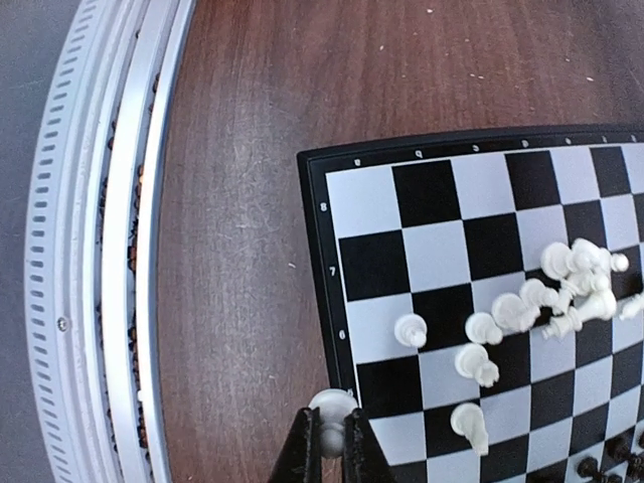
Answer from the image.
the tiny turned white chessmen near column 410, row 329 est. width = 1.6 cm
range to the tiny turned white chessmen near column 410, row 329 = 15.7 cm
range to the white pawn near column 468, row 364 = 15.1 cm
